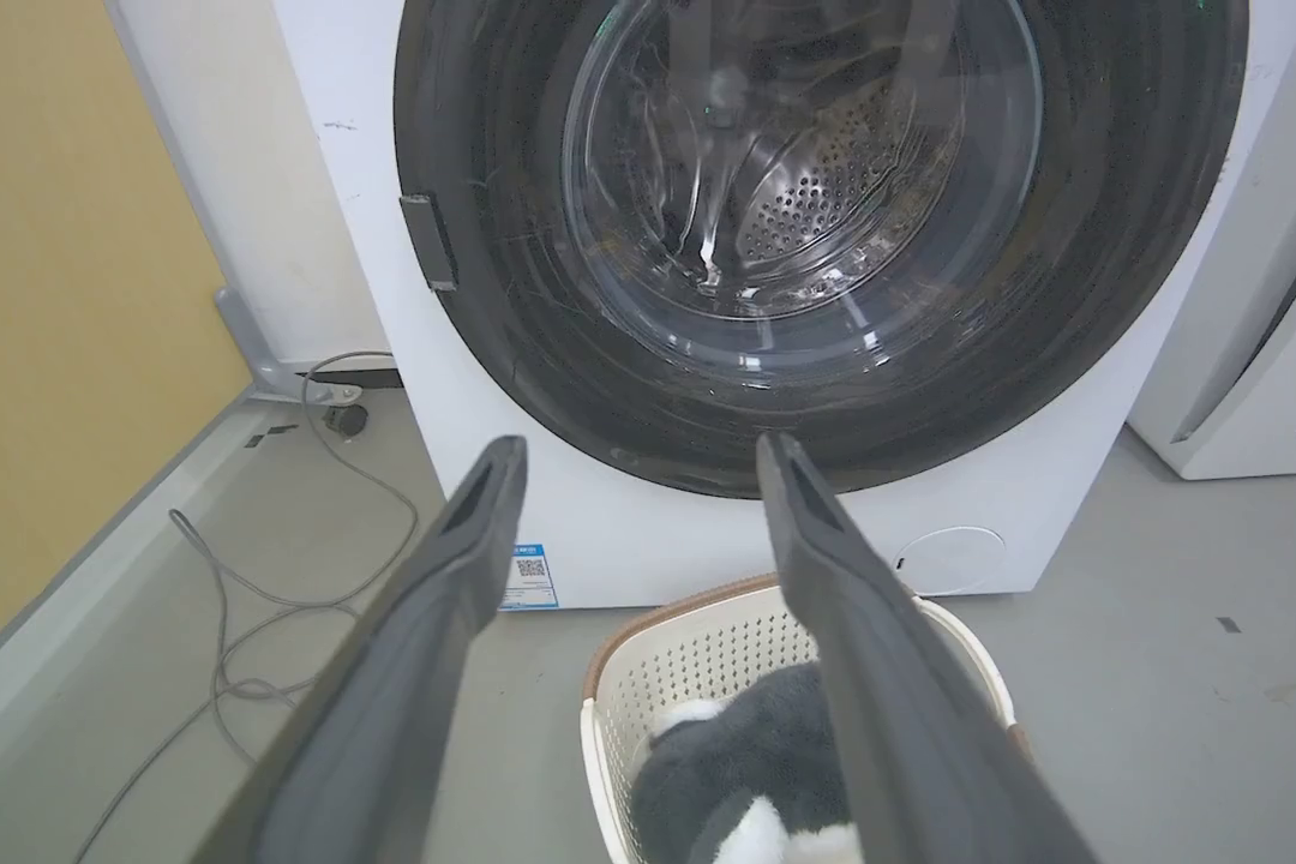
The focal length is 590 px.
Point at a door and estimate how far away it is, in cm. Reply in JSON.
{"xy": [516, 239], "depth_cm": 38.6}
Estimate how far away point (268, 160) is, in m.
0.863
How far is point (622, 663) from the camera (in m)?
0.491
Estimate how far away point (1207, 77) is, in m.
0.294
